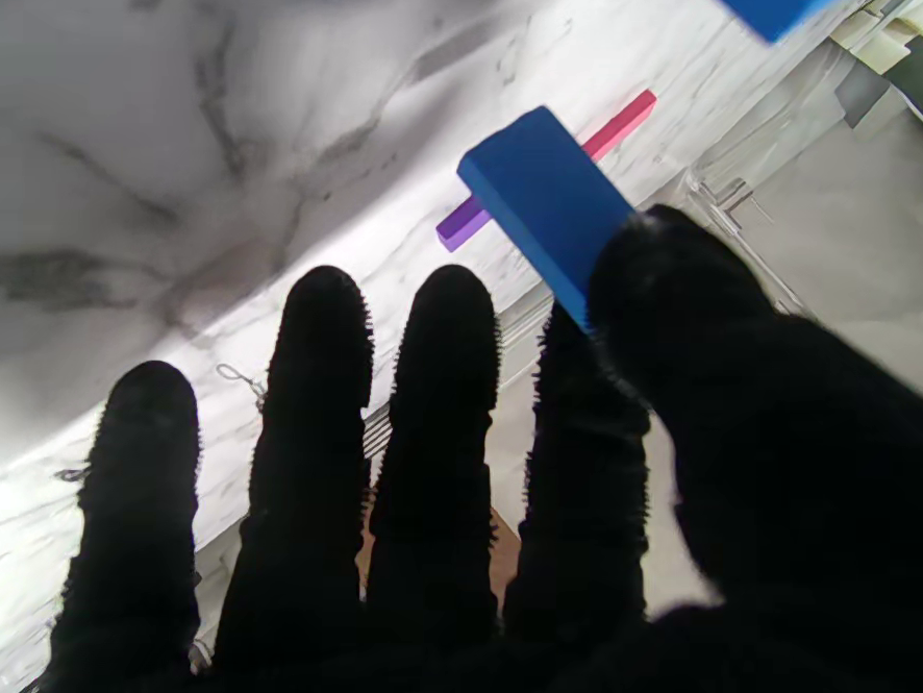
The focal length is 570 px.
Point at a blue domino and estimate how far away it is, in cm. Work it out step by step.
Location: (559, 209)
Edges: (518, 247), (605, 177)
Apparent span = √((605 - 518)² + (247 - 177)²) = 112 px
Actual span ≈ 2.0 cm
Depth = focal length × actual span / apparent span = 570 × 2.0 / 112 = 10.2 cm
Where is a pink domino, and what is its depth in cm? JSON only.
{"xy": [628, 121], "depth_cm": 24.6}
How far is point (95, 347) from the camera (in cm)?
10.6
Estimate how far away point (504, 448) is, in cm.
67.7
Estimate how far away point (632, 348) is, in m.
0.072
